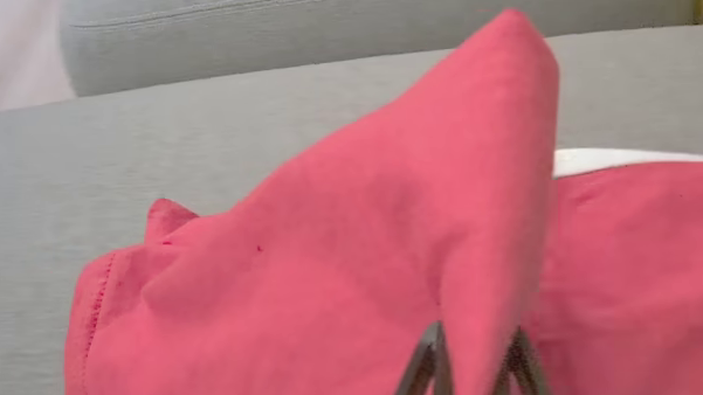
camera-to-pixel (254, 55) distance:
51.1cm.
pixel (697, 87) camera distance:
29.4cm.
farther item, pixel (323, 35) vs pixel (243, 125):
Pixel (323, 35).
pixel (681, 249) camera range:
17.1cm.
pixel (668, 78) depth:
30.4cm.
